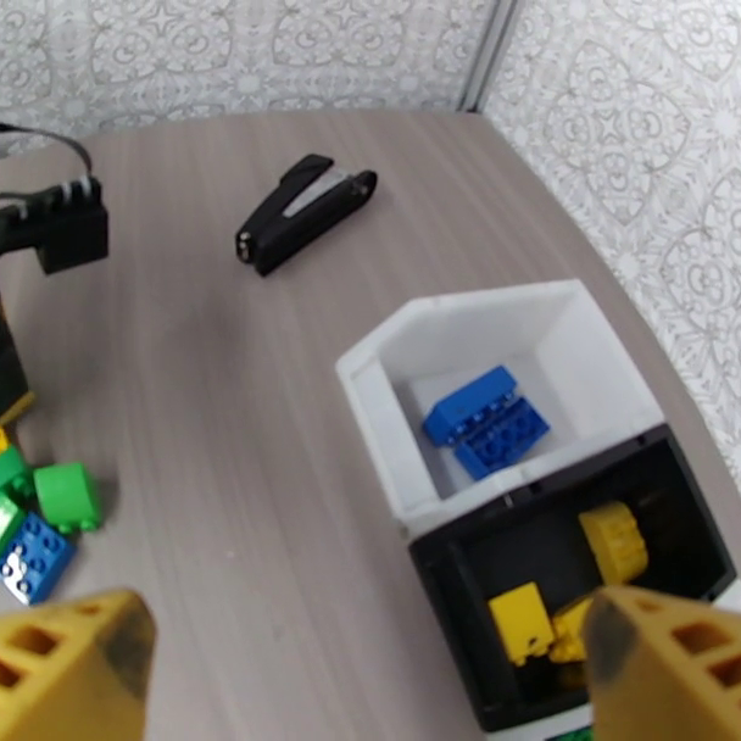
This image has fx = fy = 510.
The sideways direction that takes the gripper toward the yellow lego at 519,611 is right.
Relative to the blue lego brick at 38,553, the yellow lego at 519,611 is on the right in the image.
